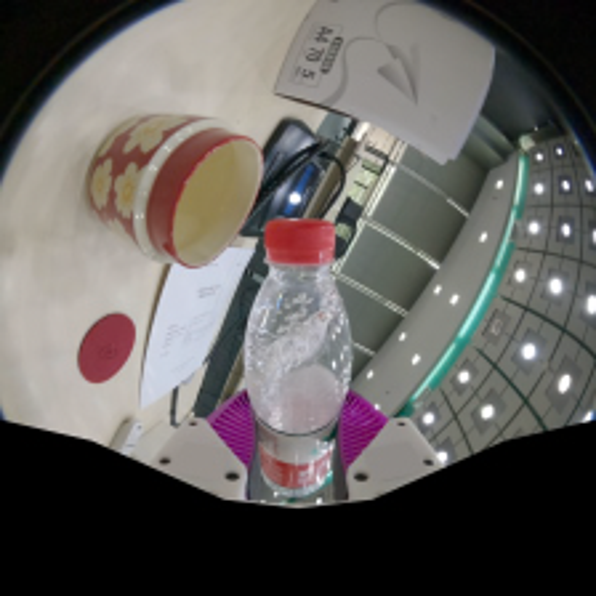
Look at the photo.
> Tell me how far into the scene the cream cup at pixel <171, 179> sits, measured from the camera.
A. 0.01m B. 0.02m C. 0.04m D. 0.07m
D.
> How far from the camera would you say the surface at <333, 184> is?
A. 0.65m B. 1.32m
B.
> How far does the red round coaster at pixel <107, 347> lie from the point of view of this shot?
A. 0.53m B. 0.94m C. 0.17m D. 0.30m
C.
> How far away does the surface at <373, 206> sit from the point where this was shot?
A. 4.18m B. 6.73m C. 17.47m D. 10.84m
A.
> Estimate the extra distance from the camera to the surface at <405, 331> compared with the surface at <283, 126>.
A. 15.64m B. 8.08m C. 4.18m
C.
